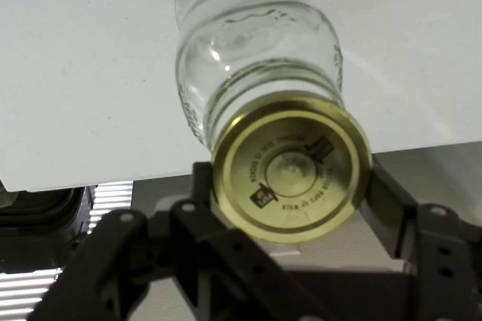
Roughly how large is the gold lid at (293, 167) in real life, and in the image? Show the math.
Actual size ≈ 6.4 cm
Edge pixels: (216, 146), (365, 188)
Size in pixels = √((365 − 216)² + (188 − 146)²) = 155 px
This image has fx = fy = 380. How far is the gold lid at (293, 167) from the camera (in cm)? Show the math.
Depth = focal length × actual size ÷ size in pixels = 380 × 6.4 ÷ 155 = 15.7 cm
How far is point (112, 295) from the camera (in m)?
0.09
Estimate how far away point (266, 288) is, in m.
0.08
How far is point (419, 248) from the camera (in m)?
0.10
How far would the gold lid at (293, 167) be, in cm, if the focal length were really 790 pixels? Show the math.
Depth = focal length × actual size ÷ size in pixels = 790 × 6.4 ÷ 155 = 32.6 cm
